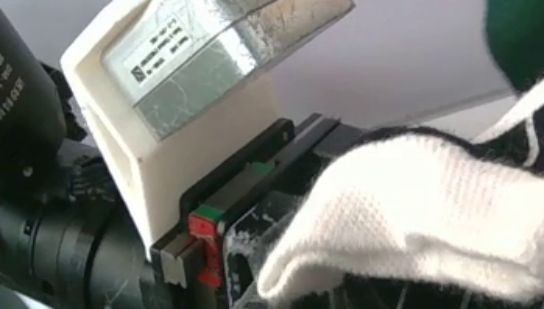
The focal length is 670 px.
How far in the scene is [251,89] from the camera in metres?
0.18

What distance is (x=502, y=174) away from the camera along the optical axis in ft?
0.30

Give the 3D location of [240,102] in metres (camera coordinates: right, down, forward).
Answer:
(-0.008, -0.013, 0.175)

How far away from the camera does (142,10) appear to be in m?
0.14

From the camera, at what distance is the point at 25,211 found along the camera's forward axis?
211mm

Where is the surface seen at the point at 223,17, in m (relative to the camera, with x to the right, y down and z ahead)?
(-0.009, -0.026, 0.131)

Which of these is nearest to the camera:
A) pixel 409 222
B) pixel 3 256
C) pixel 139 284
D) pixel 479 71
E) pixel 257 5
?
pixel 409 222

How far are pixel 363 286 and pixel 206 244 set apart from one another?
0.06m

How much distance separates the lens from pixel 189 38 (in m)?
0.14

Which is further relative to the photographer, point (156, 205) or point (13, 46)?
point (13, 46)

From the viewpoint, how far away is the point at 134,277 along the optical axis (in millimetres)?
190

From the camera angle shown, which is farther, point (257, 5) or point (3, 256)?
point (3, 256)

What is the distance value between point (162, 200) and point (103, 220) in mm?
48

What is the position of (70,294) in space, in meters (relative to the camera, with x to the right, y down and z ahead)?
(-0.060, 0.042, 0.205)

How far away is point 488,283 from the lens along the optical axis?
0.09 meters

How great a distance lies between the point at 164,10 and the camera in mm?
137

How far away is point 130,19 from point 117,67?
1.1 centimetres

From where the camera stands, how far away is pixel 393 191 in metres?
0.10

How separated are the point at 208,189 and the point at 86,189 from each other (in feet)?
0.19

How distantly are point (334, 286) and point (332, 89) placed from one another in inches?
24.44

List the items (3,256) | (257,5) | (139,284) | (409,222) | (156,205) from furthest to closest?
(3,256) → (139,284) → (156,205) → (257,5) → (409,222)

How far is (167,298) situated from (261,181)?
0.04 metres
